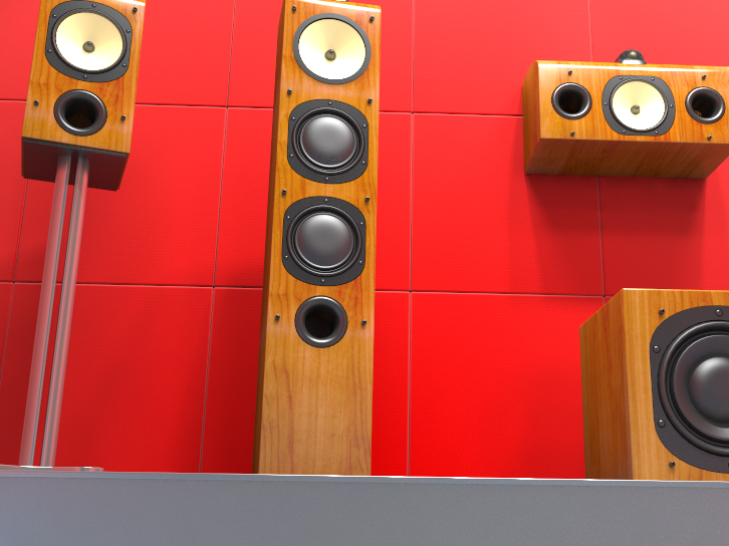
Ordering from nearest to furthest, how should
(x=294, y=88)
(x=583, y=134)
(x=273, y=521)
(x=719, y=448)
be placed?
(x=273, y=521) < (x=719, y=448) < (x=294, y=88) < (x=583, y=134)

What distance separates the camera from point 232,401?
7.21ft

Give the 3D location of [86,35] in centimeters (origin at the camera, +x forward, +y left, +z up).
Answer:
(187, 58, 49)

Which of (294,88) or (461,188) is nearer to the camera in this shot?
(294,88)

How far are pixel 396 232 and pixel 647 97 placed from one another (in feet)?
2.34

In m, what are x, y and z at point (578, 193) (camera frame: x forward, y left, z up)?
(2.34, -0.57, 0.21)

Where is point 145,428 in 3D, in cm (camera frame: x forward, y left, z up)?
(218, 53, -37)

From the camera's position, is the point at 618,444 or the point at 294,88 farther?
the point at 294,88

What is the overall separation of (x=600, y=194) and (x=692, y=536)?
1173 millimetres

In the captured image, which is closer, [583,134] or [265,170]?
[583,134]

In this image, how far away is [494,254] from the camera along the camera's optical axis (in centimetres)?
230

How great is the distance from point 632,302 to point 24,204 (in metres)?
1.56

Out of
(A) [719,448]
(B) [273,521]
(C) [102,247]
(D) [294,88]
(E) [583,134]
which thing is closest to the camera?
(B) [273,521]

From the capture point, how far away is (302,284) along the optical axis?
1.70 m

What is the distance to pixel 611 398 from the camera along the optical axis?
1.70 meters

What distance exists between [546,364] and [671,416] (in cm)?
66

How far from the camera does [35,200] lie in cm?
234

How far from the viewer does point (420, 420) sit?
2185mm

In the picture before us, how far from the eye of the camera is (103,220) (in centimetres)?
232

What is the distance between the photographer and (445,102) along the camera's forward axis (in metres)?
2.41

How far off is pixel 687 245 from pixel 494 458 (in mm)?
760

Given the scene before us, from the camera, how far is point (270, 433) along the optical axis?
162 centimetres

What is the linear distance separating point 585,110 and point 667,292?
671 mm
